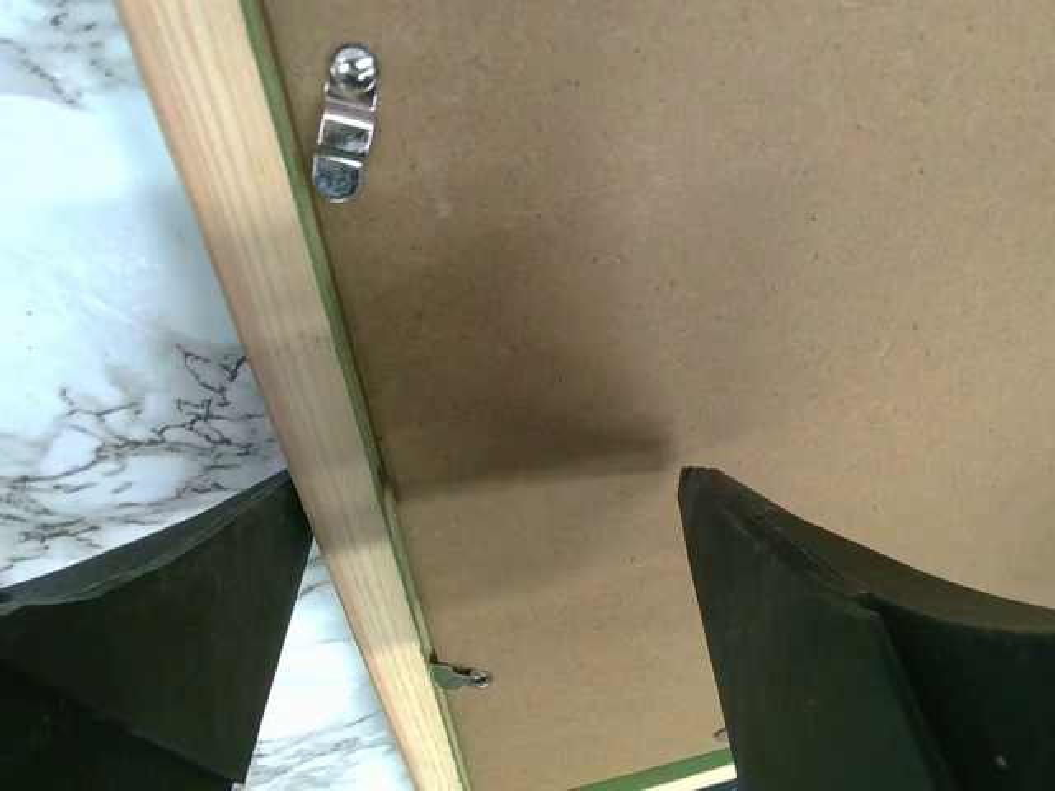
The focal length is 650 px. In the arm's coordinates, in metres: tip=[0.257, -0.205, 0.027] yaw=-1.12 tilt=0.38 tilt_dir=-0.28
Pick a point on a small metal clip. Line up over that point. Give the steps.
Small metal clip: at (449, 676)
Spot straight below the gripper: (495, 461)
Error right in the image ≈ -0.018 m
Error up in the image ≈ -0.077 m
Image right, in the arm's axes = (cos(yaw), sin(yaw)) = (cos(-1.12), sin(-1.12)) = (0.436, -0.900)
Image up, in the arm's axes = (-sin(yaw), cos(yaw)) = (0.900, 0.436)
Move = error right × image right + error up × image up = -0.018 × (0.436, -0.900) + (-0.077) × (0.900, 0.436) = (-0.077, -0.017) m
Target = tip + move = (0.257, -0.205) + (-0.077, -0.017) = (0.180, -0.222) m
Length of the move = √((-0.077)² + (-0.017)²) = 0.079 m
Already lined up (within 0.02 m)? 0.079 ≥ 0.02, so no
